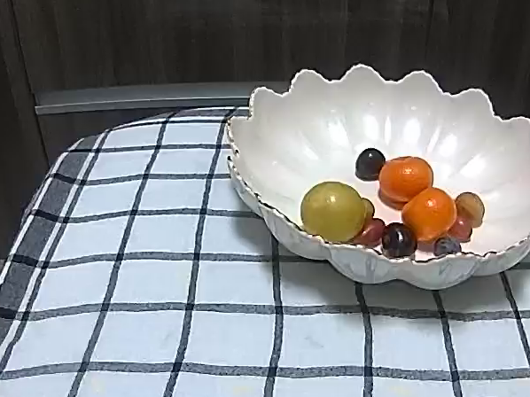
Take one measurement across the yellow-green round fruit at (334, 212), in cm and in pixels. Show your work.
Real size ≈ 4.8 cm
Edge pixels: (306, 192), (359, 230)
Size in the image = √((359 − 306)² + (230 − 192)²) = 65 px
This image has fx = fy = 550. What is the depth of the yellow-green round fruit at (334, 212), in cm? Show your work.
Depth = focal length × real size / size in the image = 550 × 4.8 / 65 = 40.6 cm
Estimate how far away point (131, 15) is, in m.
0.695
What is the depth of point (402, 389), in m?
0.327
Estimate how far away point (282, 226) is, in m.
0.359
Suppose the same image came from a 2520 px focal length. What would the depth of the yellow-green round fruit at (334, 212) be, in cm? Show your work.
Depth = focal length × real size / size in the image = 2520 × 4.8 / 65 = 186.1 cm
